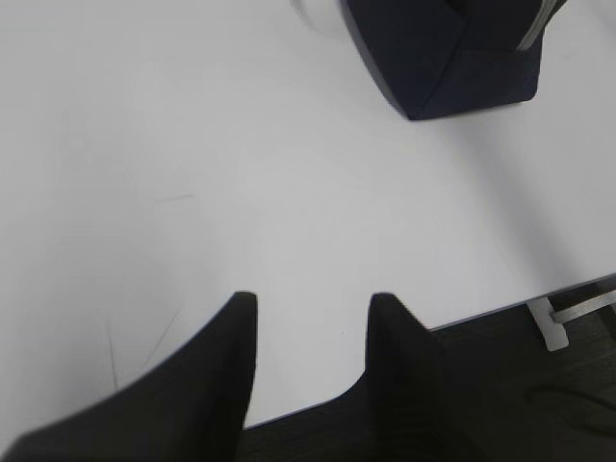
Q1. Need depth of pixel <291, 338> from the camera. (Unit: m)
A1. About 0.332m

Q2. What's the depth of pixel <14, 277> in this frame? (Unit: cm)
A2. About 33.0cm

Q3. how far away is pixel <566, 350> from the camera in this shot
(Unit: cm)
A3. About 114.5cm

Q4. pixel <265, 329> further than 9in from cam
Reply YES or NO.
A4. YES

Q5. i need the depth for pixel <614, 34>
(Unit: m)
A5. About 0.550m

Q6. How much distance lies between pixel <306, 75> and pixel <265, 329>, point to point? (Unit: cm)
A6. About 25.5cm

